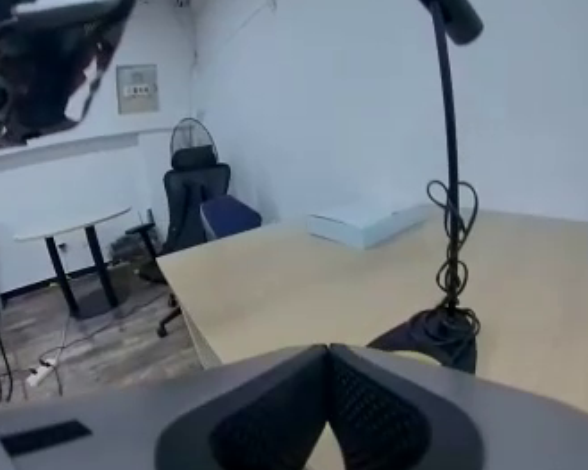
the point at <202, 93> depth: 9.0 feet.
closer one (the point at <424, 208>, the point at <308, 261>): The point at <308, 261>.
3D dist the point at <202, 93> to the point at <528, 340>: 10.8 feet.
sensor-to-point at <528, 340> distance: 1.0 feet.
